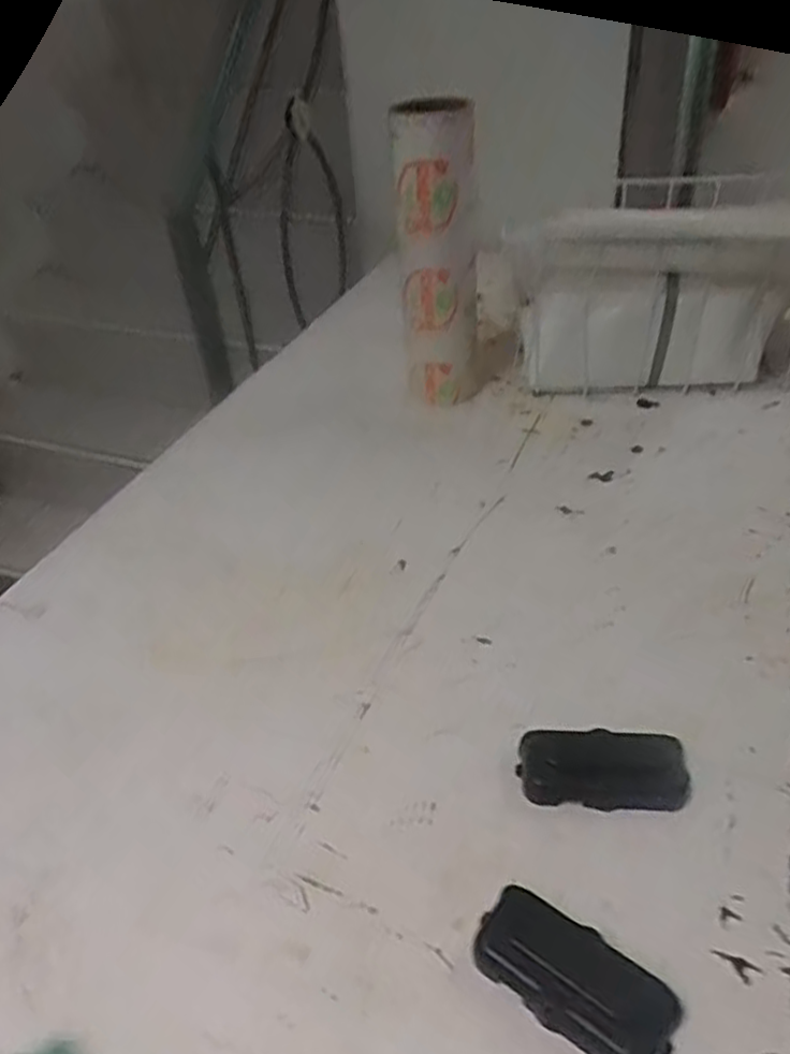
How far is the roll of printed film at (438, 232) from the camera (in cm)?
87.4
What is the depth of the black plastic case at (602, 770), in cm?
52.9
